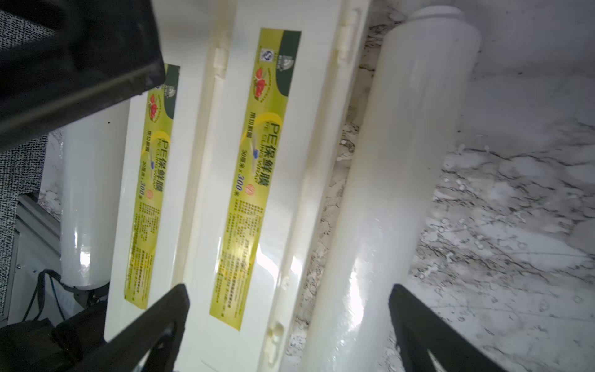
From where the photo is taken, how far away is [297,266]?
0.494ft

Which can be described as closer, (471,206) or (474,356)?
(474,356)

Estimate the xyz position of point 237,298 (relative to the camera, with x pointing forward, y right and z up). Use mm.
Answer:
(163, -42, -85)

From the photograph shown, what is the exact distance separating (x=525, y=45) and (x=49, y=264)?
2.332 ft

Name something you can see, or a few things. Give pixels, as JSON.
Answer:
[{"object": "roll", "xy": [403, 161]}]

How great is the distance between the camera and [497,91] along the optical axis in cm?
17.8

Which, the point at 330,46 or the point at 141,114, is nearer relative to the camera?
the point at 330,46

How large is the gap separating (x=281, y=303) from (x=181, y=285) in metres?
0.091

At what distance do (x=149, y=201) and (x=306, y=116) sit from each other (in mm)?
153

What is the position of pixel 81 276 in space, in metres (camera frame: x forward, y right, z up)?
(0.276, -0.278, -0.117)

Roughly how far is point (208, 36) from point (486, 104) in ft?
0.774

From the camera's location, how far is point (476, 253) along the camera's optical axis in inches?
7.48

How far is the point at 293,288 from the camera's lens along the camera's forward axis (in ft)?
0.506

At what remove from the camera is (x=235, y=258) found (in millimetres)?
161

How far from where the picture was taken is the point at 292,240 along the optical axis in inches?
5.88

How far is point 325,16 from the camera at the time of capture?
0.132 meters

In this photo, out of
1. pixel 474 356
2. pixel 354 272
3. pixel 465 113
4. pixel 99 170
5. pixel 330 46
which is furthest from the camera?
pixel 99 170

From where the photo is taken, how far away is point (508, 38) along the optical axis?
0.174 meters
